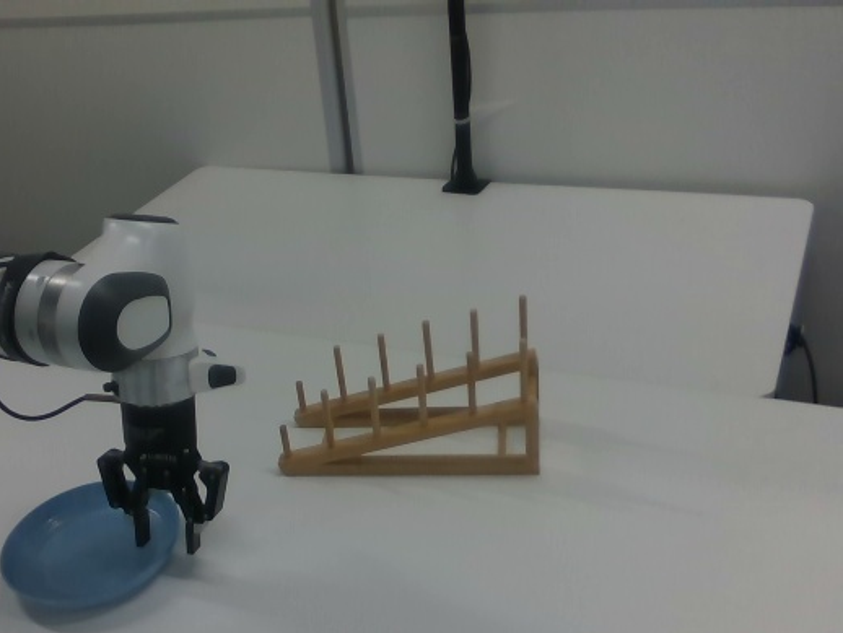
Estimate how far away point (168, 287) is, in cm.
92.5
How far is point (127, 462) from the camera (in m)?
1.024
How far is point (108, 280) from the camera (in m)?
0.853
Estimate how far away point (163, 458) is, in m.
1.009
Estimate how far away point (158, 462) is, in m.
1.012
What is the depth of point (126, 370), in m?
0.949
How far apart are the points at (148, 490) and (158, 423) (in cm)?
9.6
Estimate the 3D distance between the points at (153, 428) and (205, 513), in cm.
10.9
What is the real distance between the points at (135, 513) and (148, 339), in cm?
23.8
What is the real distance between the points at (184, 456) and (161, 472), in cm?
3.0
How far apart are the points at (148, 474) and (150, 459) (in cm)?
1.6
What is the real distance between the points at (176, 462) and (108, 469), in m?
0.081
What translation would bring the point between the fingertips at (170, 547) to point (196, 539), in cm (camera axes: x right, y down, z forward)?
3.1, -1.2, -2.3
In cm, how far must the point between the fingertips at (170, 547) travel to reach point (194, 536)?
4.1
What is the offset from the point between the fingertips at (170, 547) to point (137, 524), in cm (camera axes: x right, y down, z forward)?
-3.3, -2.6, -1.1
